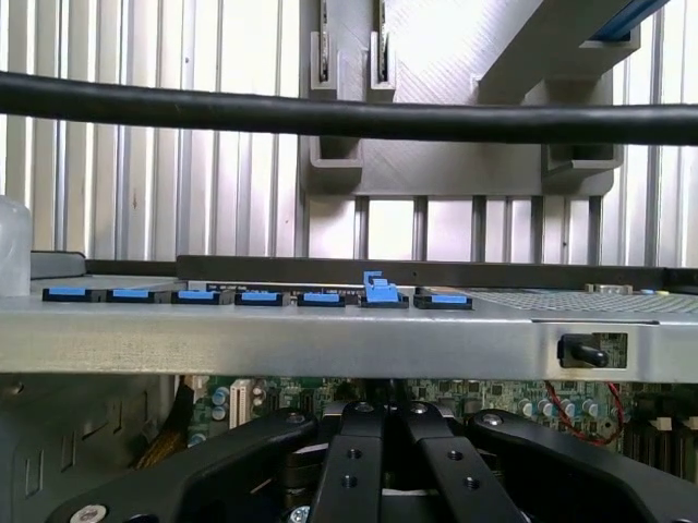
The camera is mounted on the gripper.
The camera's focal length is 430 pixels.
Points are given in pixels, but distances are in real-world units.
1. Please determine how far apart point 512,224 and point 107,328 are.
approx. 9.9 inches
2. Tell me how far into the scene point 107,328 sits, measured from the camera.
approx. 4.5 inches
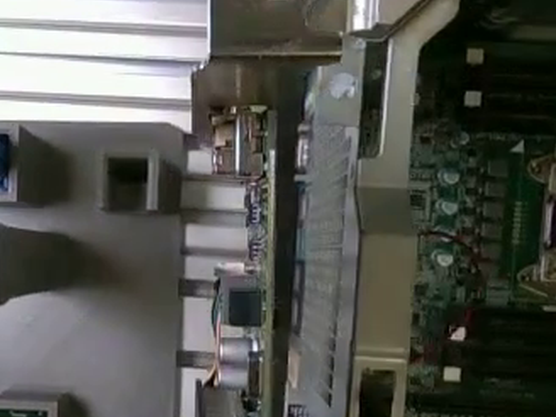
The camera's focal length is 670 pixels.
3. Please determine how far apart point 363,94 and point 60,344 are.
approx. 8.8 inches
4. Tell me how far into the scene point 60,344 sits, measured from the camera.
approx. 13.8 inches
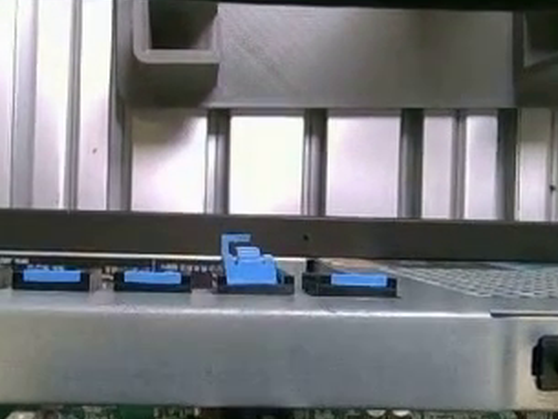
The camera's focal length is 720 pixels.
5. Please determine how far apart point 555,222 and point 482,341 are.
approx. 7.2 inches
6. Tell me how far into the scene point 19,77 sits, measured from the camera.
approx. 11.1 inches
